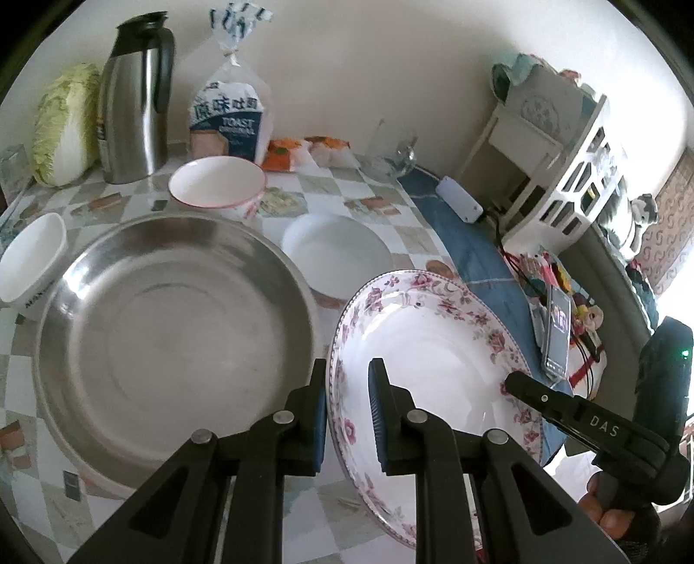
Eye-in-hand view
Can you tell if the spot at 411,326 is closer to the camera than the spot at 207,270? Yes
distance camera the spot at 197,360
Measure in cm. Around 17.5 centimetres
From the camera's viewpoint, is the spot at 453,310 closer in than the spot at 239,211? Yes
What distance is the spot at 382,201 from the camera at, in cm? Around 44.7 centimetres
Say the depth of the spot at 454,287. Measure in cm. Around 19.3 centimetres
